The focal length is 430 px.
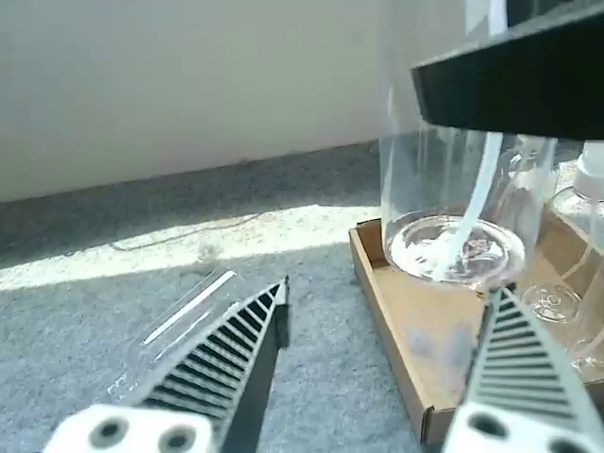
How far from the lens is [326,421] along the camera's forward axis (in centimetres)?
25.9

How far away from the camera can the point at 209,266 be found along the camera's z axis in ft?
1.232

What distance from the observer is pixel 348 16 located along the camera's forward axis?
1.385 ft

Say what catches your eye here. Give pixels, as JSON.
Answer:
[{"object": "cardboard box", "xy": [381, 283]}]

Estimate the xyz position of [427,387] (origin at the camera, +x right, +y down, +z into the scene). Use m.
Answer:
(0.078, 0.100, 0.265)

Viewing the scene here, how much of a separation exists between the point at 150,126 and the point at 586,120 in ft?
1.527

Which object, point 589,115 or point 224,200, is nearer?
point 589,115

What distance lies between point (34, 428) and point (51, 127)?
0.312 metres

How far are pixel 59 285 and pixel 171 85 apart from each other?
224 millimetres

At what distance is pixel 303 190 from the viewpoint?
1.470ft

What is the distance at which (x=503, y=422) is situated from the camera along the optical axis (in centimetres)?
7.0

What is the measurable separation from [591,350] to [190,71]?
0.416 m

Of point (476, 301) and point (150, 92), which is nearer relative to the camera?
point (476, 301)

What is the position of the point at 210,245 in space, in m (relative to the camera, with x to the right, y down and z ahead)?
(-0.085, 0.018, 0.398)

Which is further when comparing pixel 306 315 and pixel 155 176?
pixel 155 176

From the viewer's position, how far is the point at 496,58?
2.75 inches

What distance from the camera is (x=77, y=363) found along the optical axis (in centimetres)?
31.4

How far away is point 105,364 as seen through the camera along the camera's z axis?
0.311 meters
